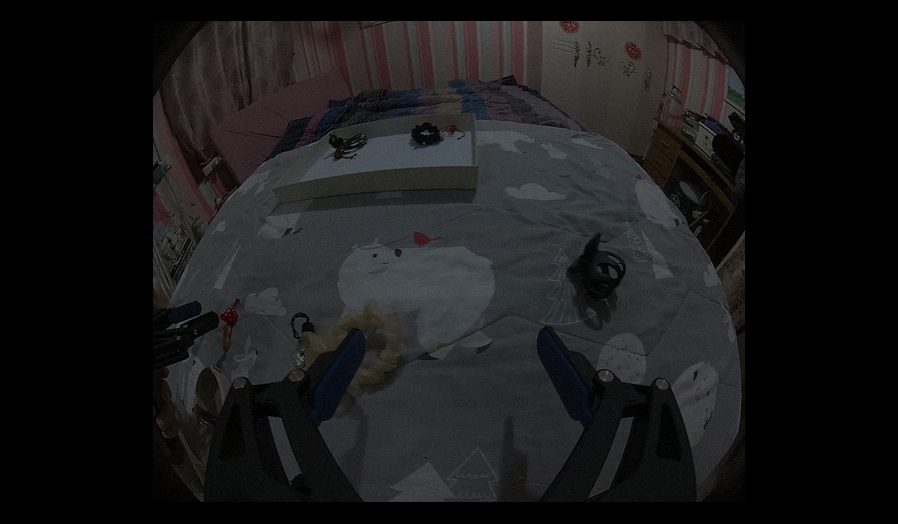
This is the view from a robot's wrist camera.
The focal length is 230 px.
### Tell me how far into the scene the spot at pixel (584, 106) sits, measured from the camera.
The camera's distance to the spot at pixel (584, 106) comes out to 1658 millimeters.

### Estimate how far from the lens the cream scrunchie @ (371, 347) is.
The cream scrunchie @ (371, 347) sits 166 millimeters from the camera.

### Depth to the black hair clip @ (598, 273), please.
Measured from the camera, the black hair clip @ (598, 273) is 159 millimeters away.

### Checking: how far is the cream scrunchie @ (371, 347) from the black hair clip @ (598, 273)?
Taking depth into account, the cream scrunchie @ (371, 347) and the black hair clip @ (598, 273) are 193 millimeters apart.

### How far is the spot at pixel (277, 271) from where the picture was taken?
The camera is separated from the spot at pixel (277, 271) by 219 millimeters.

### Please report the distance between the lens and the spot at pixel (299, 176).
The camera is separated from the spot at pixel (299, 176) by 348 millimeters.

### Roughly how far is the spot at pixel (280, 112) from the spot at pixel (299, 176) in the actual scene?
The distance separating the spot at pixel (280, 112) and the spot at pixel (299, 176) is roughly 1816 millimeters.

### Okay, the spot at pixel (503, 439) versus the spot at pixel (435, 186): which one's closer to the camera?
In the comparison between the spot at pixel (503, 439) and the spot at pixel (435, 186), the closer to the camera is the spot at pixel (503, 439).

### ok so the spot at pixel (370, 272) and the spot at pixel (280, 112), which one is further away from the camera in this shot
Of the pair the spot at pixel (370, 272) and the spot at pixel (280, 112), the one farther out is the spot at pixel (280, 112).

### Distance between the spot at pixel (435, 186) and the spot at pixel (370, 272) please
The actual distance between the spot at pixel (435, 186) and the spot at pixel (370, 272) is close to 139 millimeters.

